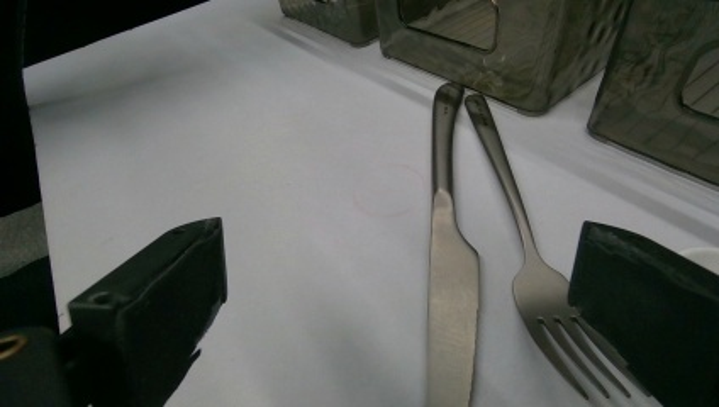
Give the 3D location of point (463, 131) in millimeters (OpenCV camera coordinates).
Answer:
(63, -43, 221)

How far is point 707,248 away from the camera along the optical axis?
14.5cm

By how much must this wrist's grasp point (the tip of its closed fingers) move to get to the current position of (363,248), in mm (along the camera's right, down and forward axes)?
(-7, 15, 64)

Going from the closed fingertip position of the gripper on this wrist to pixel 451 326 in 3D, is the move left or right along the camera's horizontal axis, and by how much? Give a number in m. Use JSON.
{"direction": "right", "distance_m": 0.027}

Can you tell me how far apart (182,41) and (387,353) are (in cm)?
42.1

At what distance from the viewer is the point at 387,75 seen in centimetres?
28.2

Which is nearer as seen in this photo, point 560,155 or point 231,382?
point 231,382

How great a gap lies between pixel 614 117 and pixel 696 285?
15.4 centimetres

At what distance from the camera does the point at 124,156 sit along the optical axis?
271 mm

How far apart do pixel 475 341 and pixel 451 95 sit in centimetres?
15.9

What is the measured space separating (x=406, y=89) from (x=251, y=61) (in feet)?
0.539

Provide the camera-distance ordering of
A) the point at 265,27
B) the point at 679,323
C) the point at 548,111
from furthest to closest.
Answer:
the point at 265,27, the point at 548,111, the point at 679,323

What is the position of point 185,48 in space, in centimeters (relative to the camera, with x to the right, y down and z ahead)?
(-18.8, -16.8, 39.7)

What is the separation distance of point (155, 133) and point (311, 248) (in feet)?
0.614

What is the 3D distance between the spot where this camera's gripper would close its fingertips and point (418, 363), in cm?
5.9

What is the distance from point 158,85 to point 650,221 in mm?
384

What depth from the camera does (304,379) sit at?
5.49 inches

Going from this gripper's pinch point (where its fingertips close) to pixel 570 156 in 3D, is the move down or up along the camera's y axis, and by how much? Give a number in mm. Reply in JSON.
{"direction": "up", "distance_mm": 31}

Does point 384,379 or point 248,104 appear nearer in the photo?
point 384,379

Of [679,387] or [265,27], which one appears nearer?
[679,387]

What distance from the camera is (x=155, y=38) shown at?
0.439 m

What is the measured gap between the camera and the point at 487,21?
310 mm

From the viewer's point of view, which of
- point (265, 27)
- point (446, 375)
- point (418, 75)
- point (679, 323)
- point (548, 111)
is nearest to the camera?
point (679, 323)

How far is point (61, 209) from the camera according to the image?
0.790 feet

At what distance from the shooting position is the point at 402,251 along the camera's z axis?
0.171 meters

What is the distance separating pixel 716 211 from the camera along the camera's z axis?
156 millimetres

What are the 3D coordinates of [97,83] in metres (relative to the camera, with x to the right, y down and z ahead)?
(-0.266, -0.122, 0.372)
